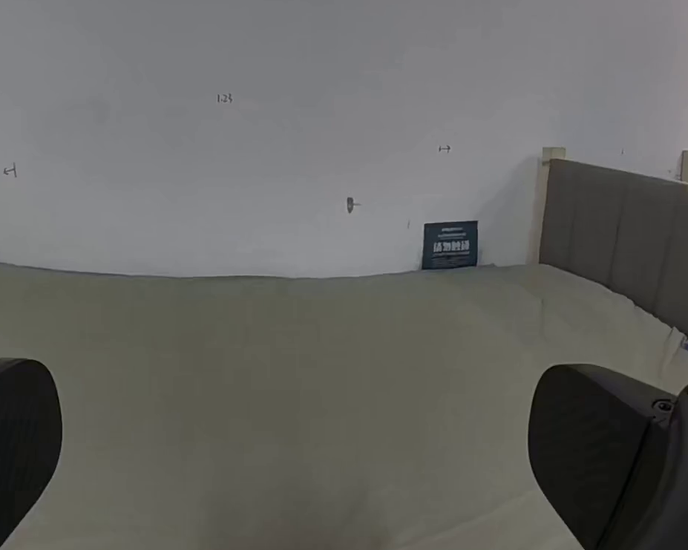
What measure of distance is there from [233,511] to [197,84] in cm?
94.1

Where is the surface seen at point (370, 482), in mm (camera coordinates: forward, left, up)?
(486, -36, -254)

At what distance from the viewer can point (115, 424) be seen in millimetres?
519

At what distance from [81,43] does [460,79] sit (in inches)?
41.84

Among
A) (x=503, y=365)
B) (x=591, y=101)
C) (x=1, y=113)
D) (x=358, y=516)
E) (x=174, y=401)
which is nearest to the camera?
(x=358, y=516)

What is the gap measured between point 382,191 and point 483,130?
35.3cm

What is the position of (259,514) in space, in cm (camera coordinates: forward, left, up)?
(42.8, 8.4, -27.3)

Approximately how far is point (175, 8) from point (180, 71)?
172 millimetres

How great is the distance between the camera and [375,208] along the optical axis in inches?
45.38

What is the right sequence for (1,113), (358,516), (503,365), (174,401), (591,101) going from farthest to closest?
1. (591,101)
2. (1,113)
3. (503,365)
4. (174,401)
5. (358,516)

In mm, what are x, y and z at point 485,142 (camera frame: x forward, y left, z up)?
(1151, -422, 366)

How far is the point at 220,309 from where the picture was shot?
0.91 meters

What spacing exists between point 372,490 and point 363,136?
867 mm

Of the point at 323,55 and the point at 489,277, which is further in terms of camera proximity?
the point at 489,277

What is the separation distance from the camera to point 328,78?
3.285ft

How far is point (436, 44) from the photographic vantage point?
40.23 inches

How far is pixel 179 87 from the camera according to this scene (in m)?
0.94

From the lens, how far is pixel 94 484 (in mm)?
414

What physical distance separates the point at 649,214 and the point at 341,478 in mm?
795

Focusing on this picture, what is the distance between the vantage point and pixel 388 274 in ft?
3.88

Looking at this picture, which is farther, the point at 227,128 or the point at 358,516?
the point at 227,128

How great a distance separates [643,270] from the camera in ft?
2.60
